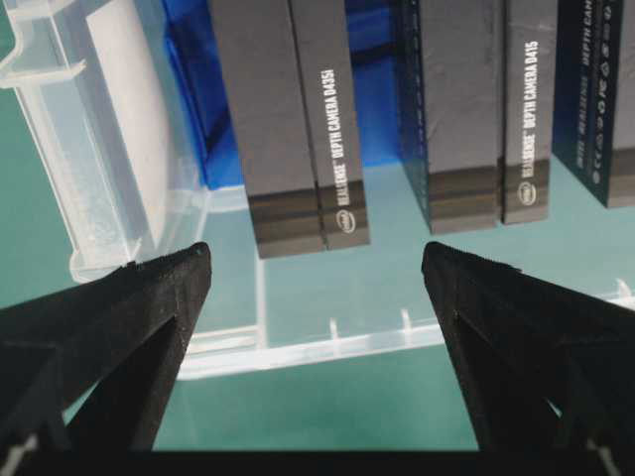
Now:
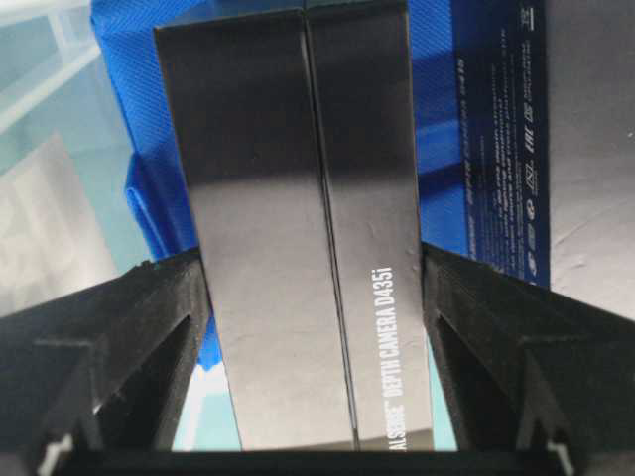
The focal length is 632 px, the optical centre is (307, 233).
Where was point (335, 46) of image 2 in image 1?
out of view
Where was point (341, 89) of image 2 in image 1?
out of view
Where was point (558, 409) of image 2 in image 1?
on the gripper
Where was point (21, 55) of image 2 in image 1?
out of view
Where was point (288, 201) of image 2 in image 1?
[265, 38]
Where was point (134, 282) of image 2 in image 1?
on the gripper
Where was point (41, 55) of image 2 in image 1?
out of view
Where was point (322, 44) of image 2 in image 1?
out of view
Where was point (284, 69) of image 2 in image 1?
out of view
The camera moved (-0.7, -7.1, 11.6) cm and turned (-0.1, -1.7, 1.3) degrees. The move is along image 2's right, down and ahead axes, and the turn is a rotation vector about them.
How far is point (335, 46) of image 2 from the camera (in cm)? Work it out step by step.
In image 1: out of view, so can't triangulate
Estimated depth ≈ 11.9 cm
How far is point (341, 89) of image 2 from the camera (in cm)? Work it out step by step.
In image 1: out of view, so can't triangulate
Estimated depth ≈ 12.3 cm
